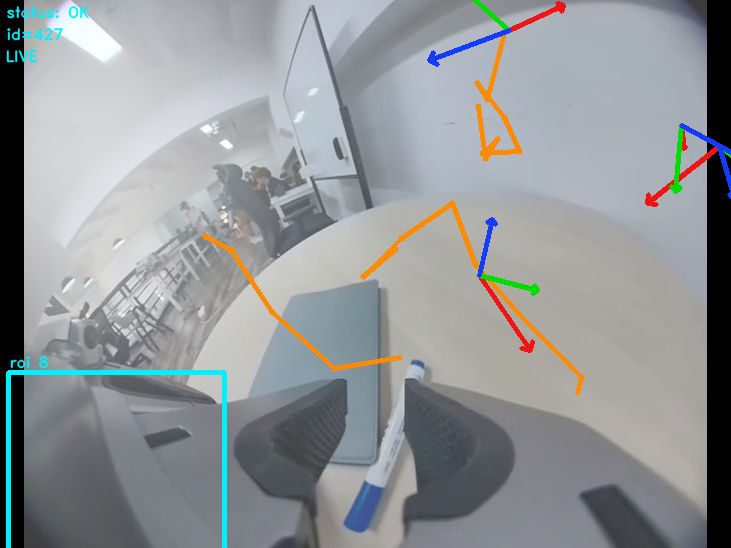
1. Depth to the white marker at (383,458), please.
~4.0 inches
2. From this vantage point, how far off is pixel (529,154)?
~16.3 inches
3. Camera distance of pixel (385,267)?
~12.3 inches
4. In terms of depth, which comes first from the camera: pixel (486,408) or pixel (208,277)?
Pixel (486,408)
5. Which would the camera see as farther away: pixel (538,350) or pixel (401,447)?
Pixel (538,350)
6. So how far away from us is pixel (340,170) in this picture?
~41.0 inches
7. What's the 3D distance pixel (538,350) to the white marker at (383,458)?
~6.6 inches
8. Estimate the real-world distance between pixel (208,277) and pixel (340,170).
~151.9 inches
